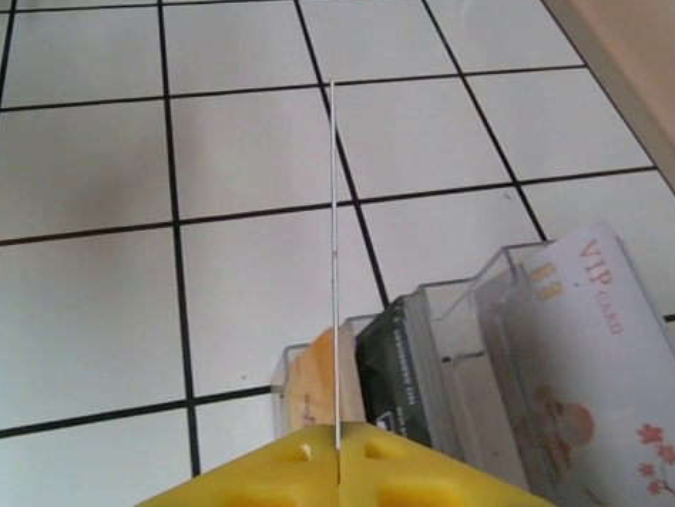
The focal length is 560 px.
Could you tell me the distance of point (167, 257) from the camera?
288 mm

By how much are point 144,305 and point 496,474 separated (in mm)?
180

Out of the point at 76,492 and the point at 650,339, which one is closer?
the point at 650,339

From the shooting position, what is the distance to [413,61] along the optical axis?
395 mm

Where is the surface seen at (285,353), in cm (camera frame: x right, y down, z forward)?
(-2.4, 4.7, 26.3)

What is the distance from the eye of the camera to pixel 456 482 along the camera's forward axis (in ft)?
0.228

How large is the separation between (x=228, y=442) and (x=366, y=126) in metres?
0.208

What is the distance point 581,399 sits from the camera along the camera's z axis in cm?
16.8

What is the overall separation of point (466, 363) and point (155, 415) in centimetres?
13.9

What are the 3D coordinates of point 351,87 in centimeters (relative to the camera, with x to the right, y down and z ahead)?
(0.9, -11.0, 37.3)

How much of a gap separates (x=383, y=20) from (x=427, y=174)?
152mm

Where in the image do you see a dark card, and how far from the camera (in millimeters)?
(402, 366), 193 millimeters

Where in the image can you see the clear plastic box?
[494, 276]

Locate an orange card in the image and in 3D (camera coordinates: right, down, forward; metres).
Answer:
(318, 380), at (-0.007, 0.048, 0.212)

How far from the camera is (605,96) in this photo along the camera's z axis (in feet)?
1.293

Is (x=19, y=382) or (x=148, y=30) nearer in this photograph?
(x=19, y=382)

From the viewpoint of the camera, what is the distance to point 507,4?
17.55 inches

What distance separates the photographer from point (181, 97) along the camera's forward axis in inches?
13.98

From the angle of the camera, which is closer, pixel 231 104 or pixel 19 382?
pixel 19 382

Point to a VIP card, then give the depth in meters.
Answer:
[598, 373], 0.167 meters

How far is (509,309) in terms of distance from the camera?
0.189 meters
